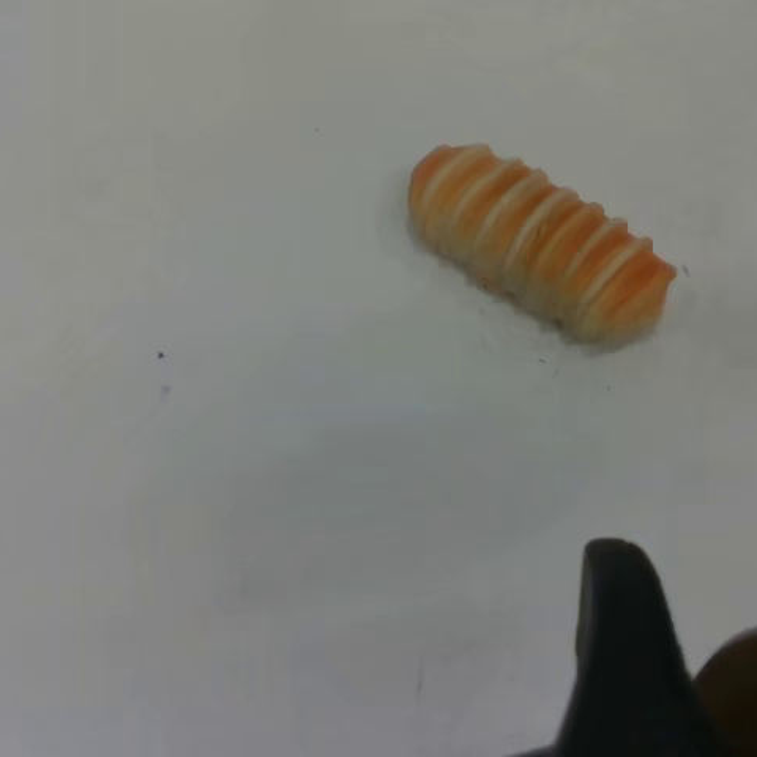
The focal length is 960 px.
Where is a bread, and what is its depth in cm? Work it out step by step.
Position in the image: (543, 248)
Endpoints: (413, 169), (658, 316)
Size in the image = √((658 - 413)² + (316 - 169)²) = 286 px
Actual size ≈ 14.6 cm
Depth = focal length × actual size / size in the image = 960 × 14.6 / 286 = 49.0 cm
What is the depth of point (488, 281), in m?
0.492
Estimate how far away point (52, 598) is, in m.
0.438
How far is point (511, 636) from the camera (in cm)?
42.1
